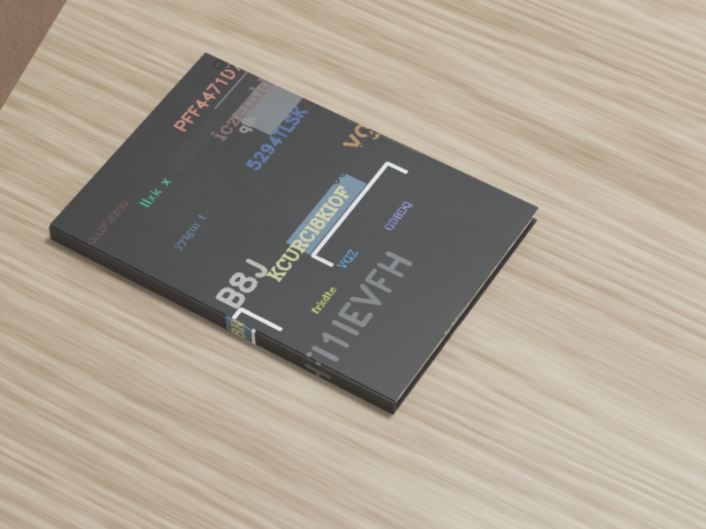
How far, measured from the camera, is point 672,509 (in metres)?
0.96

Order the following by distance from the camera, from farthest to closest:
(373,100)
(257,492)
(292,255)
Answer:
(373,100), (292,255), (257,492)

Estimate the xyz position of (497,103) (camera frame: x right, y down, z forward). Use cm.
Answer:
(7.0, -7.8, 109.9)

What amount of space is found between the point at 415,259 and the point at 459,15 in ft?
0.54

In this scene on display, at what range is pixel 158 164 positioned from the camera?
1065mm

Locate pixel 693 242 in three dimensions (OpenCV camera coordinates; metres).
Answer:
(0.156, -0.010, 1.045)

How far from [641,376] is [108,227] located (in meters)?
0.25

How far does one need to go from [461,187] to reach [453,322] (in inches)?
3.04

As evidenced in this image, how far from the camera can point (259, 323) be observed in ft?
3.31

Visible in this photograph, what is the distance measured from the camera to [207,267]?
102.7 cm

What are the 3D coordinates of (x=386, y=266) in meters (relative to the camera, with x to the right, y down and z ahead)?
(0.015, 0.001, 1.026)

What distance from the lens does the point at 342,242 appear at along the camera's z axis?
1.03 m

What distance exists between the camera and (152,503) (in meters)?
0.96

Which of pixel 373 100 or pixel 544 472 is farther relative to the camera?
pixel 373 100

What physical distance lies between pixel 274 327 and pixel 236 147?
0.350 feet

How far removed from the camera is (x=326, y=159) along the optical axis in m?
1.06

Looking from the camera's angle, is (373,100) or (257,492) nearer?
(257,492)

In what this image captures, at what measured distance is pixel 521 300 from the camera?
1.03 m

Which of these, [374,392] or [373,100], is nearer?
[374,392]

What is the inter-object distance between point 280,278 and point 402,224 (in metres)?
0.06

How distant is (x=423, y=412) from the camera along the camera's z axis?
99.0 cm

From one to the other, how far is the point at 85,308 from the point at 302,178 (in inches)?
4.66

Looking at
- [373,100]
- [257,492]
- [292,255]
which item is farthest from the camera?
[373,100]
